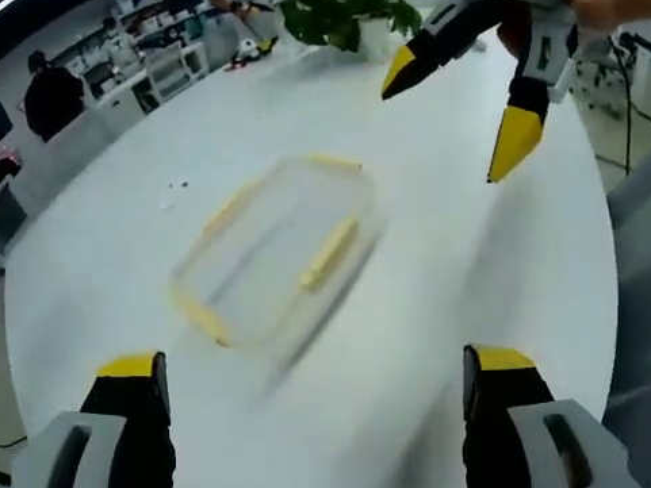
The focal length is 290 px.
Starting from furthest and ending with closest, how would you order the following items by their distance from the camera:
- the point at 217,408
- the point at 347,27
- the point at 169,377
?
the point at 347,27 → the point at 169,377 → the point at 217,408

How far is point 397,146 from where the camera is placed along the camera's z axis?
366 millimetres

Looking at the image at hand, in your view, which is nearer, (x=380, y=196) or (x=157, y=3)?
(x=380, y=196)

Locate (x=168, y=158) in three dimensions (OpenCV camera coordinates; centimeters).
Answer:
(-31.4, -16.6, 49.5)

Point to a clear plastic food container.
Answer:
[272, 249]

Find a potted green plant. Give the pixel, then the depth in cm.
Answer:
[343,2], 46.7 cm

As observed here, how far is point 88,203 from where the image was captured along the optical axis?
1.574ft

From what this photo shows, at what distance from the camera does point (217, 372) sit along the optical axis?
0.220 m

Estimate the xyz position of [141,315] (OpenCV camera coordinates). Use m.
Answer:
(-0.206, 0.086, 0.269)

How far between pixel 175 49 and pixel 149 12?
7.257 feet

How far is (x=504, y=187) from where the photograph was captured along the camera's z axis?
0.931 ft

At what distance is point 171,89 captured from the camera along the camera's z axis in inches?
87.31

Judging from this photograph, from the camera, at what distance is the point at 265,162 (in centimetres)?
40.0

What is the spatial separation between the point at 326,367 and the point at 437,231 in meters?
0.164

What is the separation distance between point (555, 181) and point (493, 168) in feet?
0.767

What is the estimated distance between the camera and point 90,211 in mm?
451

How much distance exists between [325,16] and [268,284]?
63.0cm

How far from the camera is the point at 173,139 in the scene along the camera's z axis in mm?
551

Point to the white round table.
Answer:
(497, 302)

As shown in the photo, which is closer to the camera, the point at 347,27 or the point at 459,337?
the point at 459,337
